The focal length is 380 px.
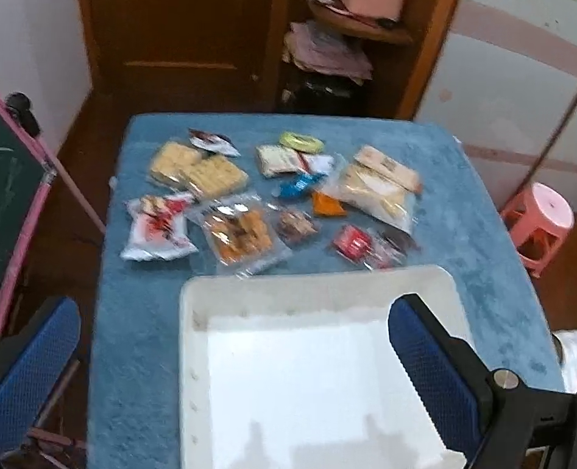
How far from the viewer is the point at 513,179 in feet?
4.860

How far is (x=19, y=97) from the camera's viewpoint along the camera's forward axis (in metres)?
0.561

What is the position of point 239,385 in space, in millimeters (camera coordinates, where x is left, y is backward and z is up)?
(51, -402, -173)

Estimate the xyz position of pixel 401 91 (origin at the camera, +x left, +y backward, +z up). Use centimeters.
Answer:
(-36.9, -108.8, 43.8)

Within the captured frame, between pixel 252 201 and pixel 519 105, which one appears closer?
pixel 252 201

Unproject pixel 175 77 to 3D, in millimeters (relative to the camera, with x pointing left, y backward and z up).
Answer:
(534, -1639, 757)

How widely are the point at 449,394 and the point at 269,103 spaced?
1.839 meters

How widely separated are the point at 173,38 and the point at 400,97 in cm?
104.9

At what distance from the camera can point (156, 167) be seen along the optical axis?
1.741 ft

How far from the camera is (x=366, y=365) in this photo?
1.447 feet

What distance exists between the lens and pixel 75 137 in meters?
1.414

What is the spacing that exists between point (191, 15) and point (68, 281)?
47.48 inches

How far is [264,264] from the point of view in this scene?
48.0cm

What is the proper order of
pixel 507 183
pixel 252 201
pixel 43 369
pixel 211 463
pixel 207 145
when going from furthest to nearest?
pixel 507 183
pixel 207 145
pixel 252 201
pixel 211 463
pixel 43 369

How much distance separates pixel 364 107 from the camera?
136.8cm

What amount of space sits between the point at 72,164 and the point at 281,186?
121.5cm

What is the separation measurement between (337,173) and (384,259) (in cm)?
15.6

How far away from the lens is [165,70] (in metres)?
1.594

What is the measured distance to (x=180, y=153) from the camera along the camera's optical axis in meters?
0.553

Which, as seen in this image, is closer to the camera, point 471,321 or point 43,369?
point 43,369

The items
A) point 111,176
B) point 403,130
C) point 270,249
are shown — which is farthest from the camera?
point 111,176

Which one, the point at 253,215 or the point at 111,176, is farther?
the point at 111,176

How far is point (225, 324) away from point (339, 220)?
0.775 ft
